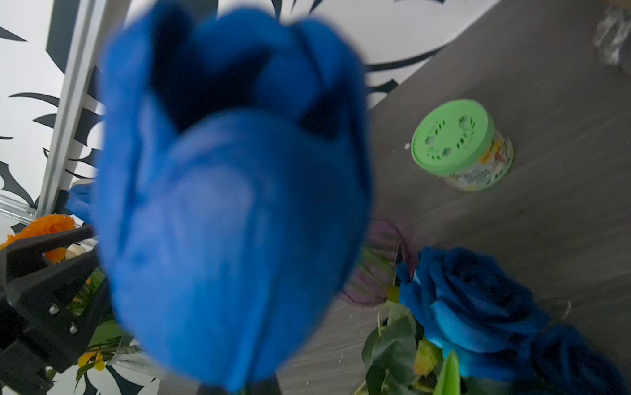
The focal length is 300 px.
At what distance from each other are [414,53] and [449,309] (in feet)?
1.20

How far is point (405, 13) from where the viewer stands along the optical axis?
1.361 feet

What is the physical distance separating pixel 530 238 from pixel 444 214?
7.1 centimetres

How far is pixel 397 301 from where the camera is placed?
0.941 ft

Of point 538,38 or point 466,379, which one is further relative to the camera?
point 538,38

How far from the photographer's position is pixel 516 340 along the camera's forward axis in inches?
7.80

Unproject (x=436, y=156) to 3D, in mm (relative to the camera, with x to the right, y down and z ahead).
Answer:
(107, -37, 304)

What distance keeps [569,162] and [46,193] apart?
33.55 inches

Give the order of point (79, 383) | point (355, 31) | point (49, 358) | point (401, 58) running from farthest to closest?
point (79, 383), point (401, 58), point (355, 31), point (49, 358)

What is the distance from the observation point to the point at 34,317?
0.535ft

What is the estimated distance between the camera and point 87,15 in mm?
333

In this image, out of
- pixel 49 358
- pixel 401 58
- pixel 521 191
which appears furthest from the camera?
pixel 401 58

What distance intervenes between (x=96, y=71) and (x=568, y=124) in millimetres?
579

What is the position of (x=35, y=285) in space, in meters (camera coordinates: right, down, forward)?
(-0.179, 0.053, 0.165)

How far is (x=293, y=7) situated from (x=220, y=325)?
425 millimetres

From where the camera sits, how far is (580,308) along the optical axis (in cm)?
24.5

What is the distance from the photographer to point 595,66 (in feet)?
0.96

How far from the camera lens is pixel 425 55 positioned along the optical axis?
0.46m

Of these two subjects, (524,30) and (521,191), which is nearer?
(521,191)

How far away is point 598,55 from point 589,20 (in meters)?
0.04

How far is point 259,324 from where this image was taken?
68mm

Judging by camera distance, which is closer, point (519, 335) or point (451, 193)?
point (519, 335)

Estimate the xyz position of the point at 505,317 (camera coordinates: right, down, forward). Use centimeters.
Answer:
(9.9, 5.9, 19.2)
